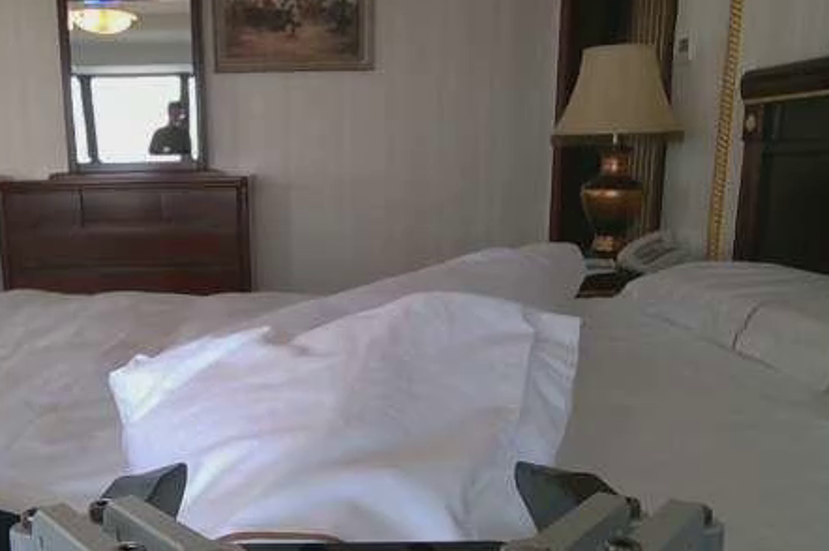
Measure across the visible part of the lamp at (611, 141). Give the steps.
Actual size ≈ 57.8 cm
Opposite edges: (585, 213), (648, 45)
Size in pixels = √((648 − 585)² + (213 − 45)²) = 179 px
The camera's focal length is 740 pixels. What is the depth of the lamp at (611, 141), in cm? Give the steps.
Distance from the camera = focal length × actual size / size in pixels = 740 × 57.8 / 179 = 238.9 cm
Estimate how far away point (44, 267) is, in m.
3.368
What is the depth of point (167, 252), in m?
3.356
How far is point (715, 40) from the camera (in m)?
2.294
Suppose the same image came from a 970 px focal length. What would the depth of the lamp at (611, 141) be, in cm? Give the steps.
Distance from the camera = focal length × actual size / size in pixels = 970 × 57.8 / 179 = 313.2 cm
